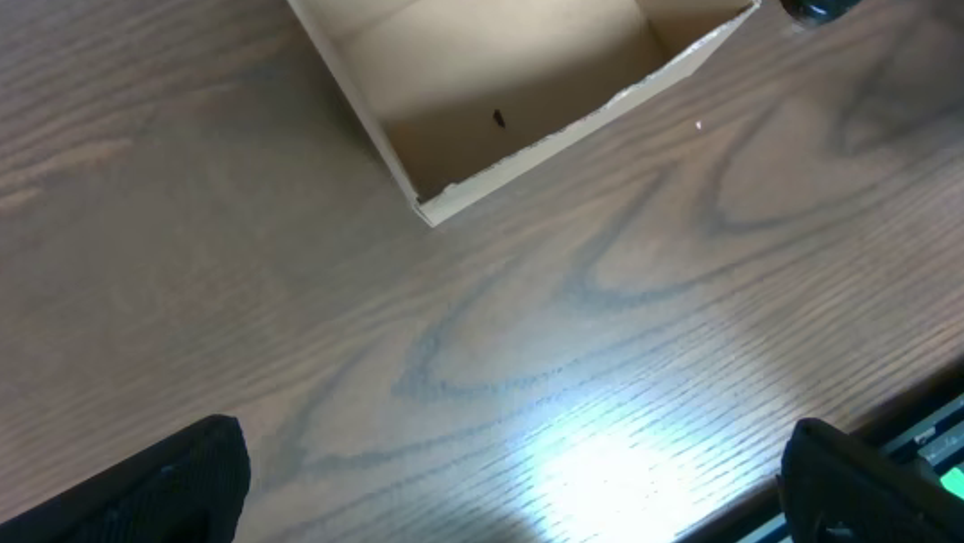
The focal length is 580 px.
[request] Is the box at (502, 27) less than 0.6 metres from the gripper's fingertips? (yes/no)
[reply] Yes
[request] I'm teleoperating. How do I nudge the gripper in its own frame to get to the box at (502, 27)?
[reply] Left 0.004 metres, then up 0.032 metres, then forward 0.322 metres
